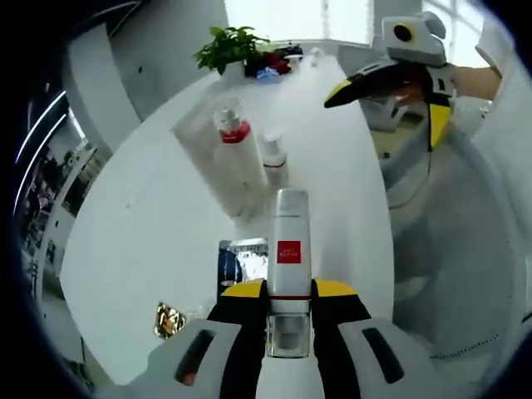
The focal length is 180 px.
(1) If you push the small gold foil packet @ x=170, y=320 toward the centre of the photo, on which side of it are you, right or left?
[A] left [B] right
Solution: A
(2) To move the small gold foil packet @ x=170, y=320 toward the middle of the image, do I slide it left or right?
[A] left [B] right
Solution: B
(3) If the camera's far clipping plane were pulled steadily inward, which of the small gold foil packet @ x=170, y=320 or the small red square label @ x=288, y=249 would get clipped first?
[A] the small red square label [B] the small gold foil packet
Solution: B
